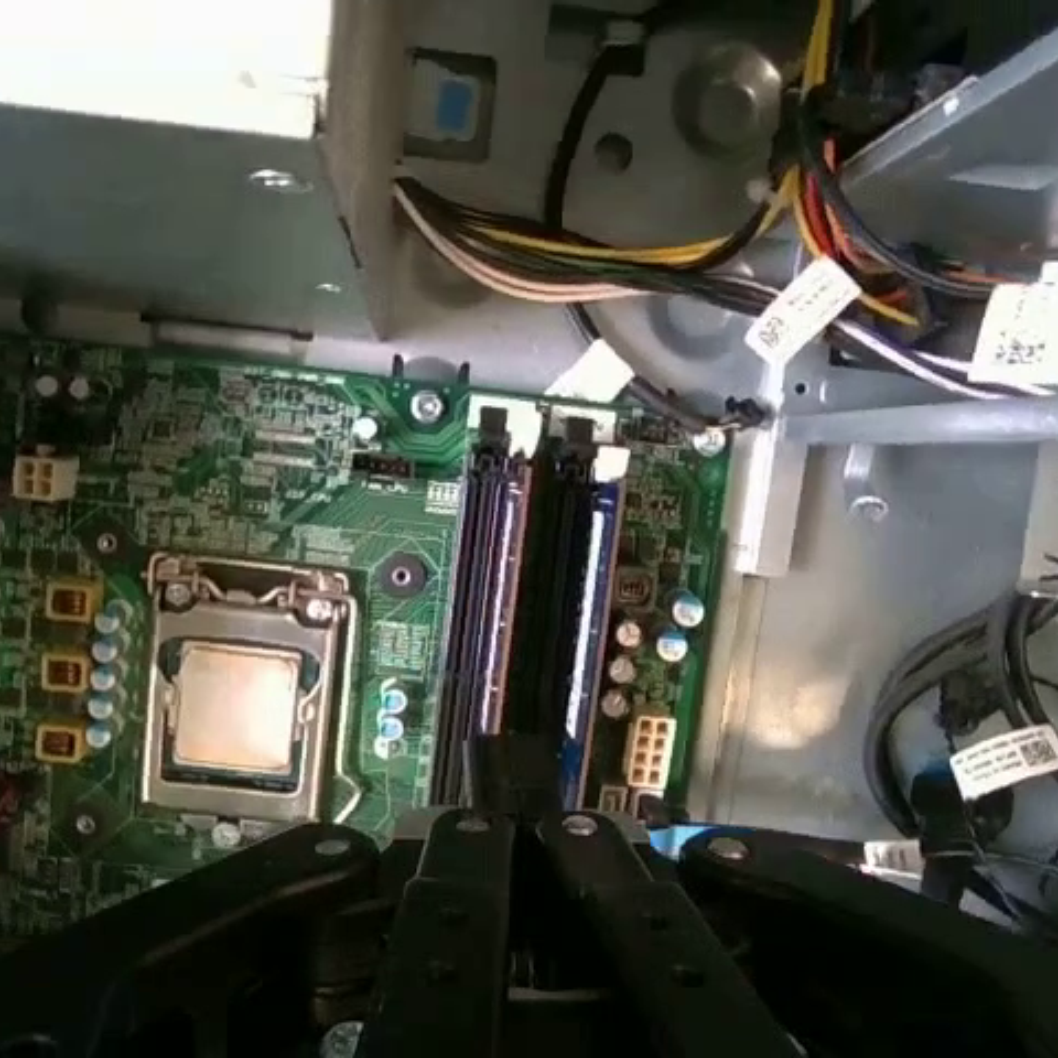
Q: Is the processor socket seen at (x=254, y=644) farther from the right or left edge of the photo?
A. left
B. right
A: B
Q: To centre the processor socket in the photo, should the camera be panned right or left?
A. left
B. right
A: A
